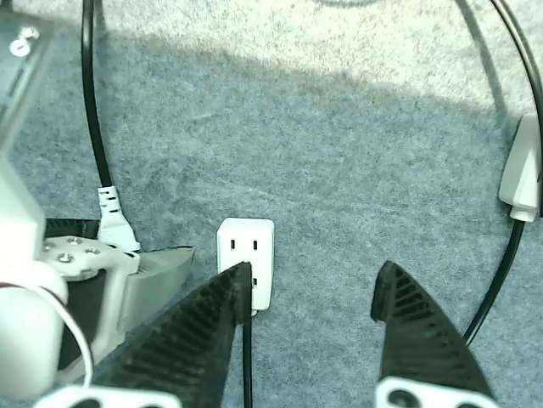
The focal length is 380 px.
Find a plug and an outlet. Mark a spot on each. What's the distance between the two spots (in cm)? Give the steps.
Plug: pixel (521, 180), depth ~ 20.1 cm
Outlet: pixel (243, 238), depth ~ 20.3 cm
Offset in the image plane ~ 14.9 cm
Depth offset = 20.3 - 20.1 = 0.2 cm
Total distance = sqrt(offset in the image plane**2 + depth offset**2) = sqrt(14.9**2 + 0.2**2) = 14.9 cm
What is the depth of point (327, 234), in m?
0.224
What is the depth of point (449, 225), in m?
0.222
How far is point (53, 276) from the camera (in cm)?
12.1
